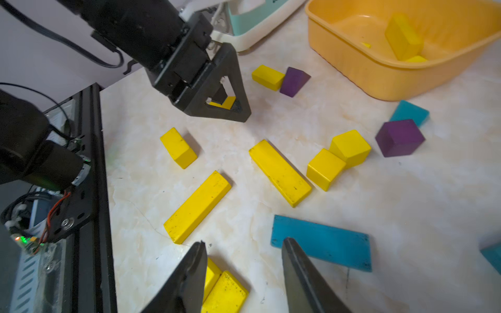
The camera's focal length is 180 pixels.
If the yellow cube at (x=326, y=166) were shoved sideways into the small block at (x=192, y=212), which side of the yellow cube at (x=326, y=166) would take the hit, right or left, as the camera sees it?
left
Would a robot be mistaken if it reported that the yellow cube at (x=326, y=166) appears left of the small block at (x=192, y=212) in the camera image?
yes
